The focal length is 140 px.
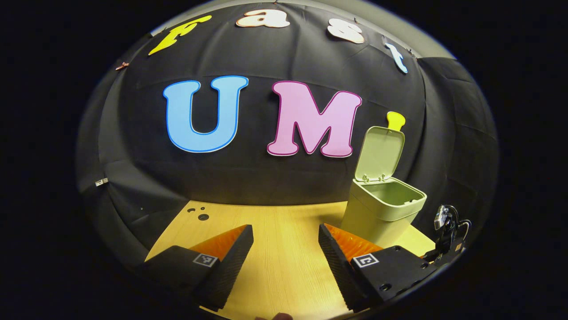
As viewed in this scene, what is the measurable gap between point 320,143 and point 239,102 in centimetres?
33.9

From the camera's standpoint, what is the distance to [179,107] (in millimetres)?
371

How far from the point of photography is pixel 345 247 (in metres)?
0.087

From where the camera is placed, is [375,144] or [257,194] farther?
[257,194]

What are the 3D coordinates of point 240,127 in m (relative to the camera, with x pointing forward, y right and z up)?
(0.458, -0.150, 0.138)

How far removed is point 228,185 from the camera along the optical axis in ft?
1.865

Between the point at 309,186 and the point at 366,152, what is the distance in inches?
12.32

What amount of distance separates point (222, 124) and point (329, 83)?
0.421 m

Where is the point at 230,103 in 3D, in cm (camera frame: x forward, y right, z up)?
(41.1, -17.8, 22.4)

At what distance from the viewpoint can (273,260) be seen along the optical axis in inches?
13.96

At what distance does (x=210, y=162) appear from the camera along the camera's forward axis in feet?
1.638

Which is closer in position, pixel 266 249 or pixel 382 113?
pixel 266 249

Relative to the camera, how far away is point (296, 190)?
61.5 centimetres

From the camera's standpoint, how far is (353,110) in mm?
491

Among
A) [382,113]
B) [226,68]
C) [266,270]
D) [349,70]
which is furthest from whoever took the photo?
[382,113]

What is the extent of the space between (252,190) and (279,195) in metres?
0.123

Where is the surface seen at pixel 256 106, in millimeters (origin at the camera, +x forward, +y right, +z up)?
(437, -94, 217)

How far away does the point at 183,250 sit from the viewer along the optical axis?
0.200 ft

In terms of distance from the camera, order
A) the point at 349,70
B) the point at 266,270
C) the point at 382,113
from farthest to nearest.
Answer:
the point at 382,113
the point at 349,70
the point at 266,270

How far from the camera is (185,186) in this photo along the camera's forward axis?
1.781 feet

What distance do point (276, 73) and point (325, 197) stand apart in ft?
2.090

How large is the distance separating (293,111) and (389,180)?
0.450 metres
